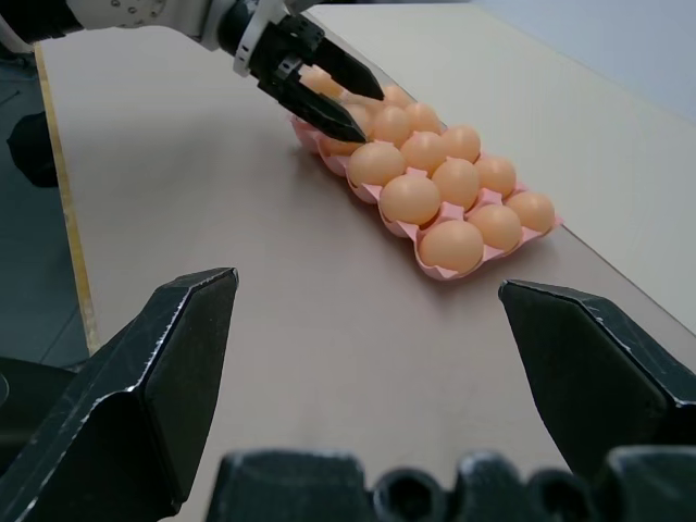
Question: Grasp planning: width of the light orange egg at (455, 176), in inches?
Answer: The light orange egg at (455, 176): about 1.4 in.

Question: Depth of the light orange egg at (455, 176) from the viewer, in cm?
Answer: The light orange egg at (455, 176) sits about 33.3 cm away.

